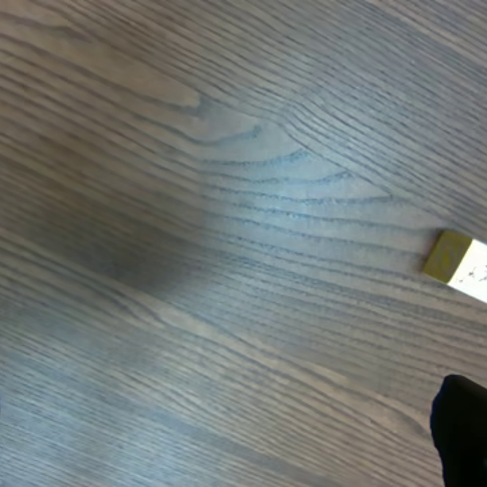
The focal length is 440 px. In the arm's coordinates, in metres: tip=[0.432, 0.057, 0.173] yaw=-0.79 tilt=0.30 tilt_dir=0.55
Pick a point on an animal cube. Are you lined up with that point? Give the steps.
Animal cube: pixel (466, 264)
Where the gripper would land: (177, 251)
Error right in the picture ≈ 0.165 m
Error up in the picture ≈ -0.003 m
Picture right, in the arm's axes = (cos(yaw), sin(yaw)) = (cos(-0.79), sin(-0.79)) = (0.704, -0.710)
Picture up, in the arm's axes = (-sin(yaw), cos(yaw)) = (0.710, 0.704)
Move = error right × picture right + error up × picture up = 0.165 × (0.704, -0.710) + (-0.003) × (0.710, 0.704) = (0.114, -0.119) m
New position = tip + move = (0.432, 0.057) + (0.114, -0.119) = (0.546, -0.062) m
Length of the move = √(0.114² + (-0.119)²) = 0.165 m
Lined up (within 0.02 m)? 0.165 ≥ 0.02, so no
